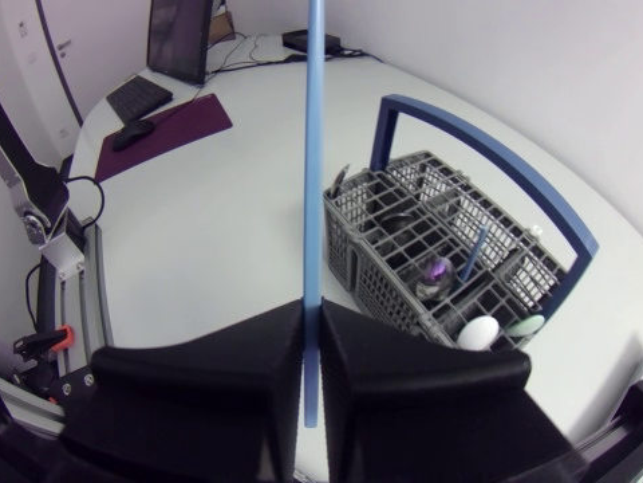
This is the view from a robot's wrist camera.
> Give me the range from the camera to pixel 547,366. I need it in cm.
26.9 centimeters.
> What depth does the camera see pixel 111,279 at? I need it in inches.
14.8 inches.
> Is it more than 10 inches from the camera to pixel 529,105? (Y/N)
Y.
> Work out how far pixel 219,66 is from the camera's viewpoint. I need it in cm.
92.9 centimeters.
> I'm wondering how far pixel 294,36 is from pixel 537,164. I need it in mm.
934 millimeters.
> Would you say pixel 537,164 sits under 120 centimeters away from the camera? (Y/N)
Y.
